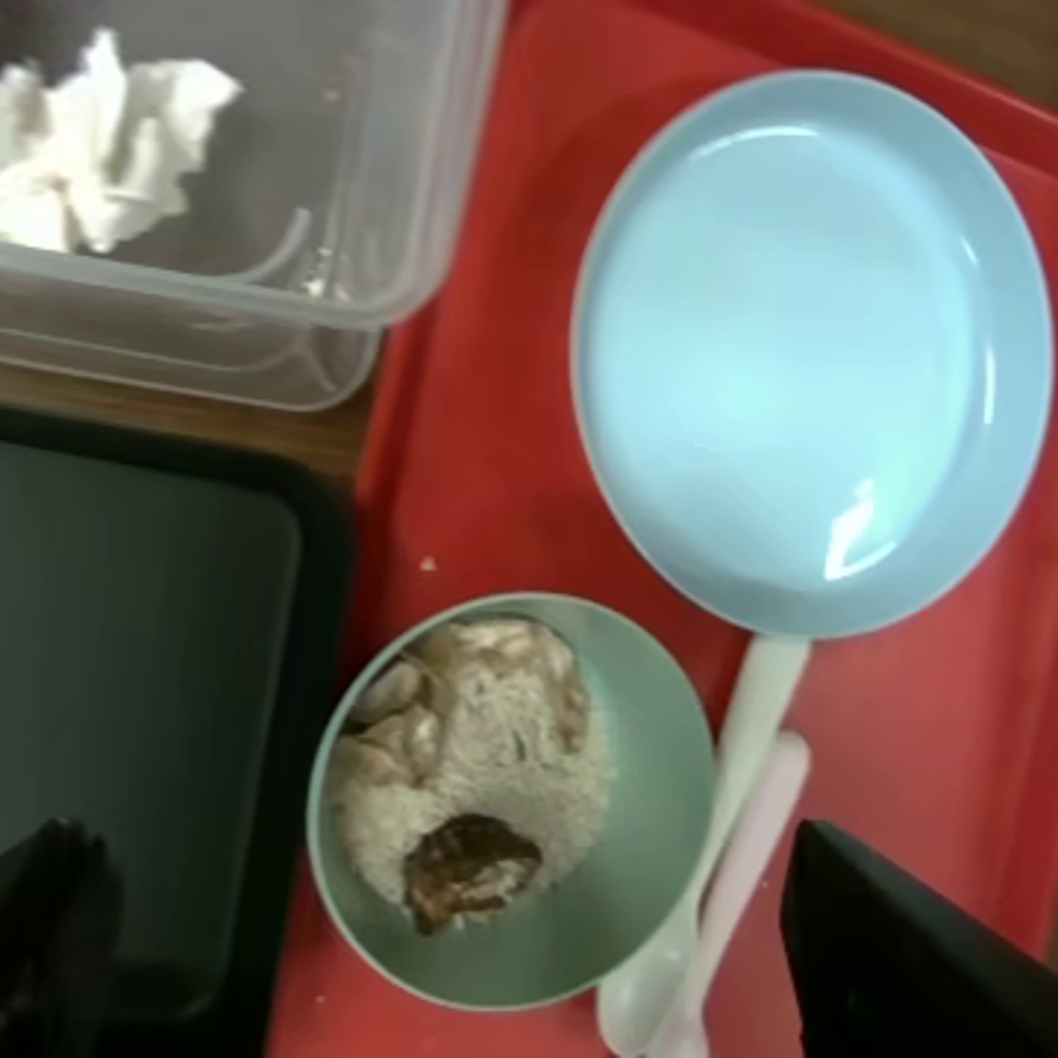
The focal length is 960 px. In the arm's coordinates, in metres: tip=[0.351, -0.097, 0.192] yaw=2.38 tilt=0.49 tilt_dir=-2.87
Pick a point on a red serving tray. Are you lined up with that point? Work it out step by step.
Red serving tray: pixel (950, 703)
Where the gripper would land: (273, 617)
Error right in the picture ≈ 0.252 m
Error up in the picture ≈ -0.040 m
Picture right, in the arm's axes = (cos(yaw), sin(yaw)) = (cos(2.38), sin(2.38)) = (-0.724, 0.690)
Picture up, in the arm's axes = (-sin(yaw), cos(yaw)) = (-0.690, -0.724)
Move = error right × picture right + error up × picture up = 0.252 × (-0.724, 0.690) + (-0.040) × (-0.690, -0.724) = (-0.155, 0.203) m
Target = tip + move = (0.351, -0.097) + (-0.155, 0.203) = (0.196, 0.106) m
Distance to move = √((-0.155)² + 0.203²) = 0.255 m
Lined up (within 0.02 m)? 0.255 ≥ 0.02, so no
